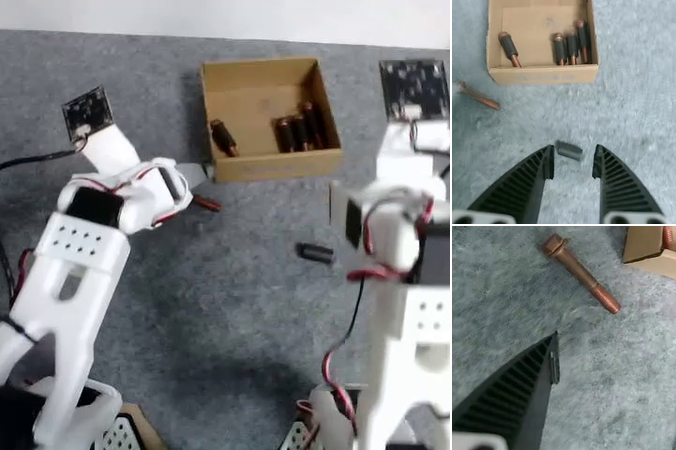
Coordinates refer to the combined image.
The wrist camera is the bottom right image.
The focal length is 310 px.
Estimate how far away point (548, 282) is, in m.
0.22
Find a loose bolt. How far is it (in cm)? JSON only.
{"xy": [580, 273], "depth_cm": 22.3}
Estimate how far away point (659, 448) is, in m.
0.25
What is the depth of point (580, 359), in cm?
22.9
